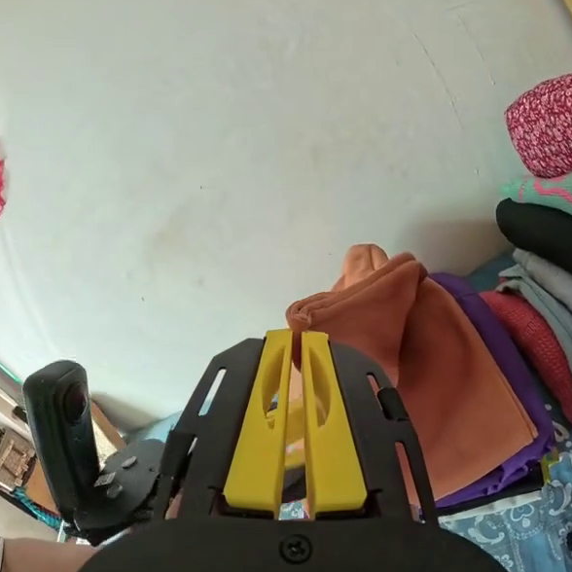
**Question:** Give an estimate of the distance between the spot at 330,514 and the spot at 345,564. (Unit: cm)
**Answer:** 1.6 centimetres

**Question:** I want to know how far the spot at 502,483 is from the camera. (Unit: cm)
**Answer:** 20.3 centimetres

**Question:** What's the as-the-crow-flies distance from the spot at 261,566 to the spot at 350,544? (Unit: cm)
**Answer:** 1.8 centimetres

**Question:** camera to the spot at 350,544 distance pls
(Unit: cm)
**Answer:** 3.6 centimetres

